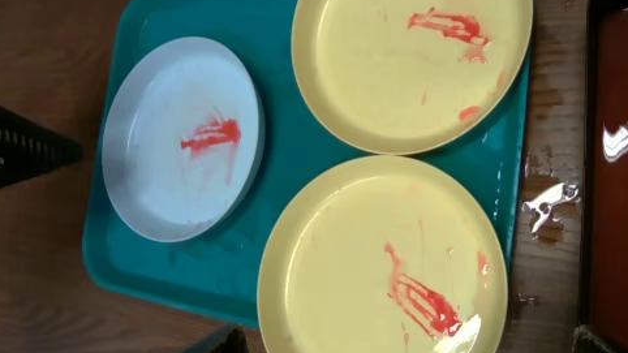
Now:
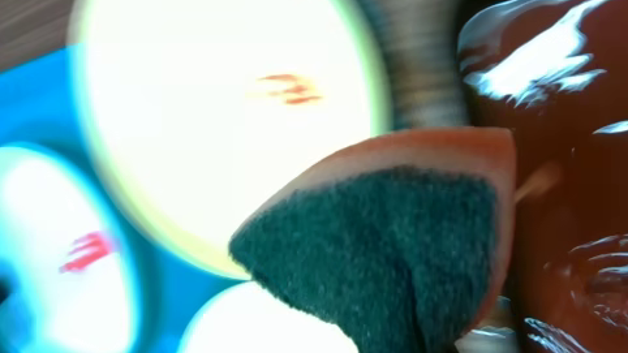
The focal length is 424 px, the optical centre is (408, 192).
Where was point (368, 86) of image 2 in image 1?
[516, 37]
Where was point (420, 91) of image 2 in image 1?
[548, 53]
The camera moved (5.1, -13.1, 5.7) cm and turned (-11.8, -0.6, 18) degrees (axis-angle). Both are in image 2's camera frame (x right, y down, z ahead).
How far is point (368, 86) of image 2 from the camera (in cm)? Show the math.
Match in image 1: (516, 37)
Lens distortion: small
Without the rotation = (516, 37) rotated by (11.8, 0.6, -18) degrees = (459, -102)
Disparity in y = -102 - 86 = -188 px
Pixels from centre = -102 - 192 = -294 px
Depth = (focal length × move down - pixels from centre × move ahead) / disparity = (424 × (-13.1) - (-294) × 5.7) / (-188) = (-5554.4 - (-1675.8)) / (-188) = -3878.6 / (-188) = 20.6 cm
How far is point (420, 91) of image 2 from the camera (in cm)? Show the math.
Match in image 1: (548, 53)
Lens distortion: small
Without the rotation = (548, 53) rotated by (11.8, 0.6, -18) degrees = (498, -95)
Disparity in y = -95 - 91 = -186 px
Pixels from centre = -95 - 192 = -287 px
Depth = (focal length × move down - pixels from centre × move ahead) / disparity = (424 × (-13.1) - (-287) × 5.7) / (-186) = (-5554.4 - (-1635.9)) / (-186) = -3918.5 / (-186) = 21.1 cm
